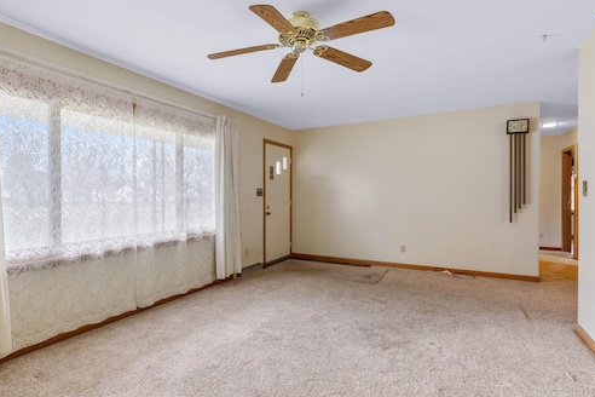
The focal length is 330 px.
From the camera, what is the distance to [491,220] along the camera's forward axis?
16.8 feet

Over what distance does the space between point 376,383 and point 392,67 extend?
279 cm

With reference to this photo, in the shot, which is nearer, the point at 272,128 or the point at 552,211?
the point at 272,128

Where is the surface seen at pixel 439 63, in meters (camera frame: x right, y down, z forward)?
(1.34, -1.30, 3.34)

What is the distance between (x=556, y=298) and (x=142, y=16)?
200 inches

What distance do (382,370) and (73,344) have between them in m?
2.41

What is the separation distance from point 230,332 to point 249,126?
320 cm

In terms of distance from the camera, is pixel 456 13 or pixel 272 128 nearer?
pixel 456 13

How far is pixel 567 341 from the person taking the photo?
290 cm

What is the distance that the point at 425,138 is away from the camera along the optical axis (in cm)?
547

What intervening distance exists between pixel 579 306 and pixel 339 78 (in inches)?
119

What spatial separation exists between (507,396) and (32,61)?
397 cm

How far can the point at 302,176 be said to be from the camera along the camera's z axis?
250 inches

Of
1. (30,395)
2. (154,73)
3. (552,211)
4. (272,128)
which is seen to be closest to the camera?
(30,395)

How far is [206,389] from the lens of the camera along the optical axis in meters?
2.01

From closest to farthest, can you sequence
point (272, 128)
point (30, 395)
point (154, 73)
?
point (30, 395), point (154, 73), point (272, 128)

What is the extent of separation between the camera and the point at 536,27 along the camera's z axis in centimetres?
270

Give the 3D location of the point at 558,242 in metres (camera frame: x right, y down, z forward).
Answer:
(5.11, 0.88, 7.14)

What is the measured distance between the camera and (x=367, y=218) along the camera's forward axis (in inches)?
230

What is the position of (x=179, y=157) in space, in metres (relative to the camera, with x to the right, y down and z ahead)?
(-1.38, -0.47, 3.66)

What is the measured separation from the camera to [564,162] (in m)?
6.95

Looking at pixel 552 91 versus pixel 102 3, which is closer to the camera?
pixel 102 3

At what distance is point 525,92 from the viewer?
4404 millimetres
